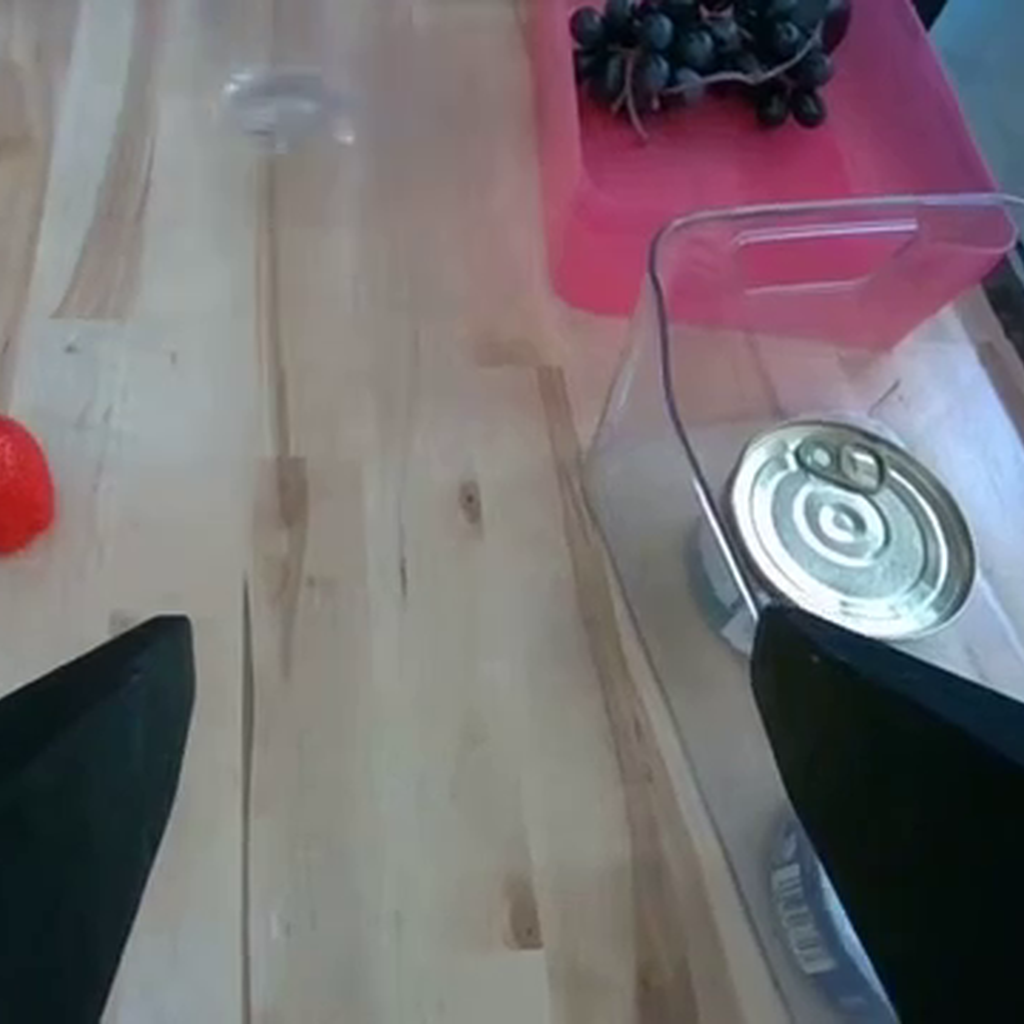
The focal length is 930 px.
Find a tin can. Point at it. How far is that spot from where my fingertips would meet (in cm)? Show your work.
Where the fingertips would meet: pixel (496, 661), depth ≈ 10.9 cm
Tin can: pixel (846, 516), depth ≈ 31.6 cm
Ahead = object depth - fingertip depth = 31.6 - 10.9 = 20.7 cm
Right of the fingertips ≈ 14.0 cm
Down from the fingertips ≈ -1.4 cm
Straight-line distance = √(ahead² + right² + down²) = √(20.7² + 14.0² + (-1.4)²) = 25.0 cm
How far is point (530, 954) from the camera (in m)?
0.270
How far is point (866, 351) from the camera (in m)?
0.422
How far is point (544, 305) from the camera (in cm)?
40.9
